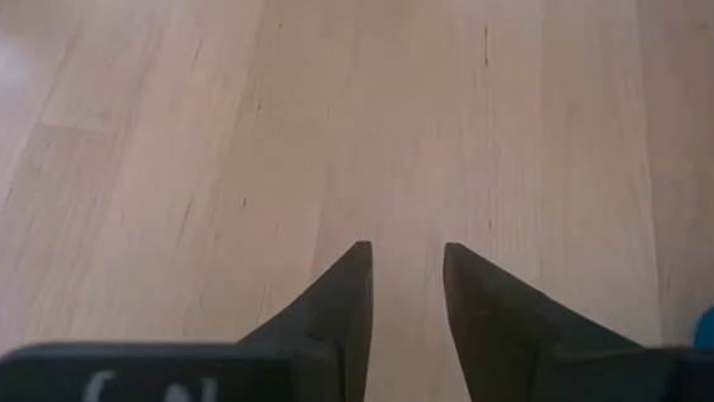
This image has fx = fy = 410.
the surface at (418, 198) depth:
17.6 cm
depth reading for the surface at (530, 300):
7.1 cm
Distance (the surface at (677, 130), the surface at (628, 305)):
8.7 cm
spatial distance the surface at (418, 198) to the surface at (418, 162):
1.7 cm
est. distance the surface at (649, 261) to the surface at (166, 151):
21.6 cm
